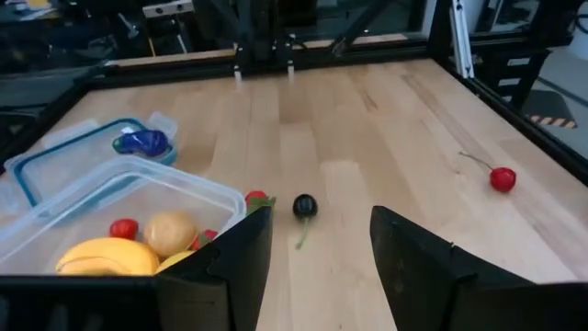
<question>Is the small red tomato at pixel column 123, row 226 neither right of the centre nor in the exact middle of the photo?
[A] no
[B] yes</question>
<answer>B</answer>
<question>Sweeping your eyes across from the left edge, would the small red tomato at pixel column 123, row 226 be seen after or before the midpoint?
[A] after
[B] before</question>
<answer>B</answer>
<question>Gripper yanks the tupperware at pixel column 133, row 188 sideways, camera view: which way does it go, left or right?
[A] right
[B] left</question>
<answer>A</answer>
